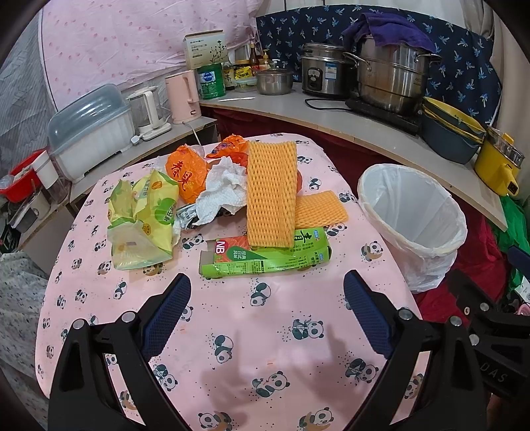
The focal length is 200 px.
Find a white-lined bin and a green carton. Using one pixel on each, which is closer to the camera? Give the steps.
White-lined bin: pixel (414, 219), depth ≈ 42.3 cm
Green carton: pixel (265, 257), depth ≈ 25.2 cm
Depths: 25.2 < 42.3
Closer to the camera: green carton
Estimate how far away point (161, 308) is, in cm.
7.5
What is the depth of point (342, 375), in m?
0.153
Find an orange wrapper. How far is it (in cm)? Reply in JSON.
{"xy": [185, 172], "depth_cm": 34.3}
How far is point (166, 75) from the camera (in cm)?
79.8
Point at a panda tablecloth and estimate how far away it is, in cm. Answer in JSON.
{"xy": [232, 318], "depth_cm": 21.5}
